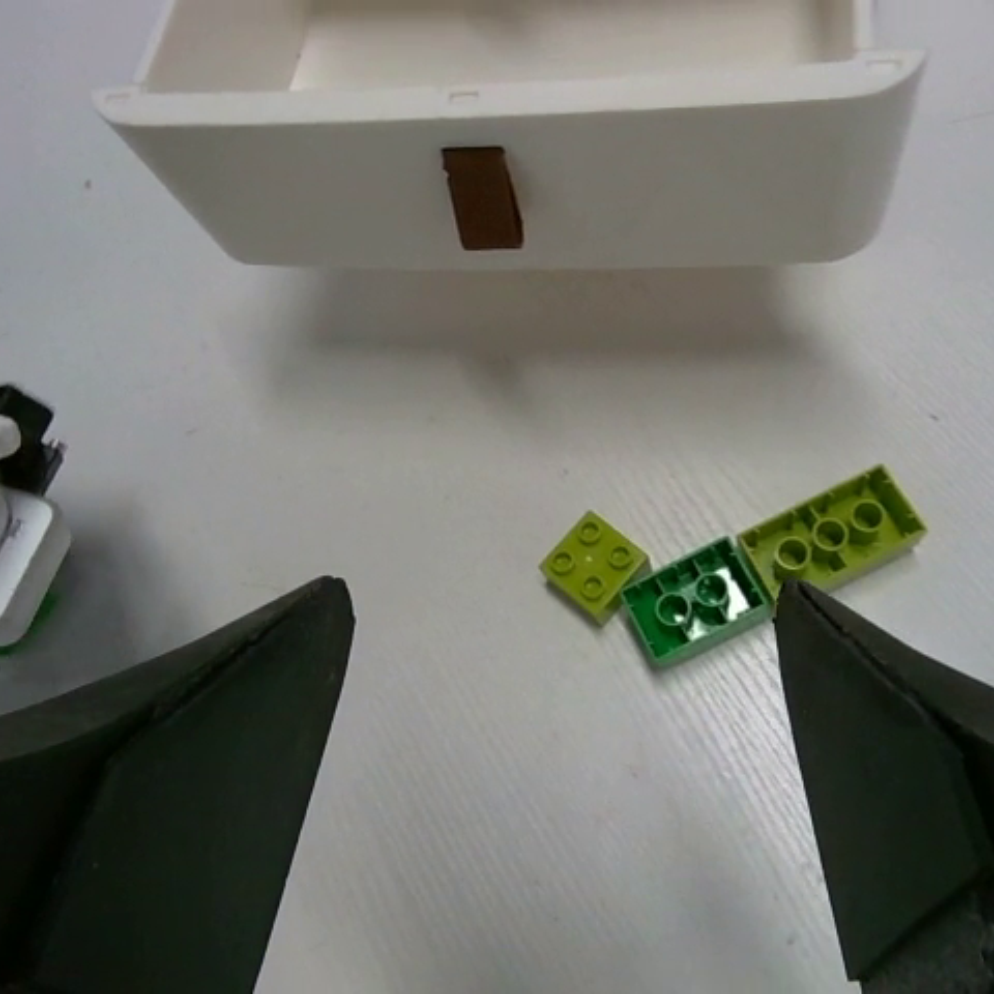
Which half, bottom or top, does the long yellow-green lego at pixel (835, 529) occupy after the frame is given a three-quarter turn clockwise? Return JSON. -> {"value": "top"}
In this frame rotated by 180 degrees, is the yellow-green square lego at pixel (597, 566) to the right or left of the long yellow-green lego at pixel (835, 529)? Return JSON. -> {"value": "right"}
